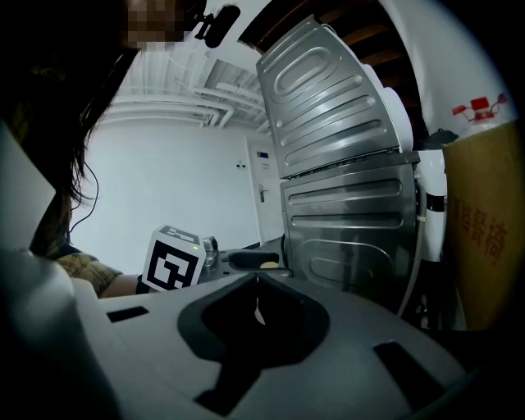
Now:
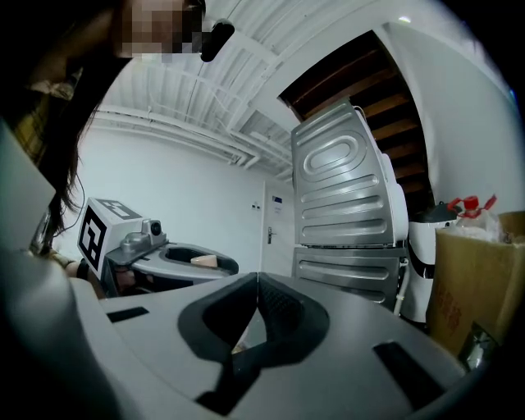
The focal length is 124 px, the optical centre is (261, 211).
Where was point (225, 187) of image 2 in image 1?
[203, 151]
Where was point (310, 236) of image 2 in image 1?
[295, 163]
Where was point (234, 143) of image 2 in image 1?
[201, 101]
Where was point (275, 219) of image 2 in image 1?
[264, 175]
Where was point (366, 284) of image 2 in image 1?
[374, 205]
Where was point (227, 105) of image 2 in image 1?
[185, 63]
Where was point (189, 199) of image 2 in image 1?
[167, 173]
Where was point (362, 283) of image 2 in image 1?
[369, 204]
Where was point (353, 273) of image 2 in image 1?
[355, 194]
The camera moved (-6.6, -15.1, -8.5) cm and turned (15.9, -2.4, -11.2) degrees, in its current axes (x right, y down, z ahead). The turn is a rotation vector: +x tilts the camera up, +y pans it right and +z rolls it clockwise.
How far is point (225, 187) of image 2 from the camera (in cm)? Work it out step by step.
Same point in image 1: (203, 151)
Lens distortion: too large to triangulate
Estimated depth: about 196.4 cm
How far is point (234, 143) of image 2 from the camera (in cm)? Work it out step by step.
Same point in image 1: (201, 101)
Lens distortion: too large to triangulate
Estimated depth: about 165.8 cm
